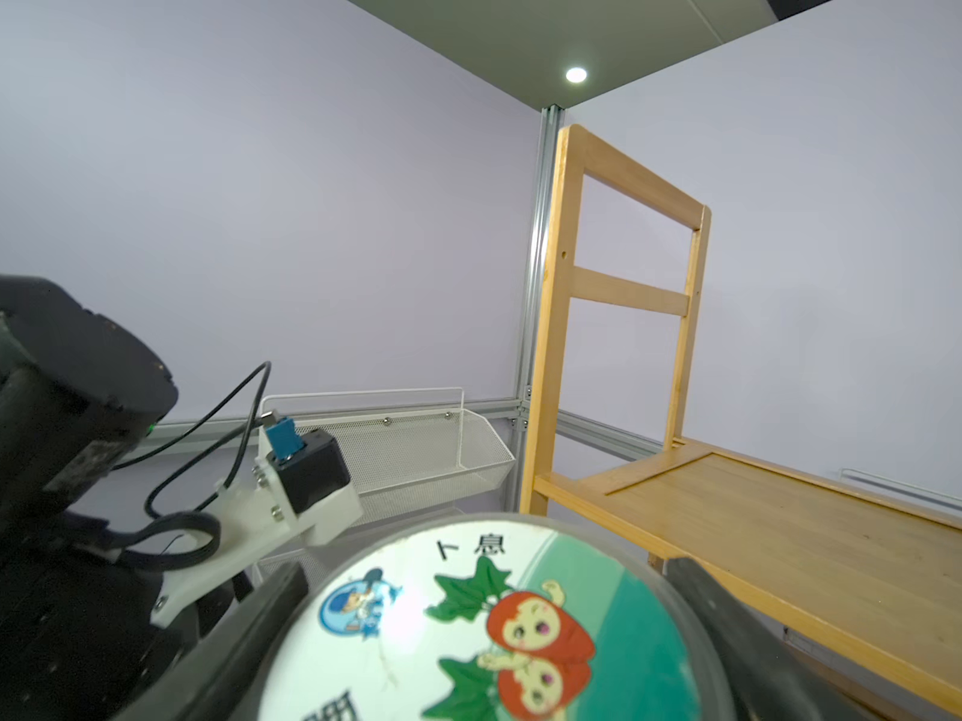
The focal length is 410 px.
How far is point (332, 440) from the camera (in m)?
0.207
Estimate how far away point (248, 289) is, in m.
0.501
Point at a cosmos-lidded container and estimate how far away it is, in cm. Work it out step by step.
Position in the image: (481, 619)
Edge pixels: (297, 617), (695, 617)
Size in pixels = 695 - 297 = 398 px
True size ≈ 7.8 cm
Depth = focal length * true size / size in pixels = 410 * 7.8 / 398 = 8.0 cm
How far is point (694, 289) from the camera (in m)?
0.392
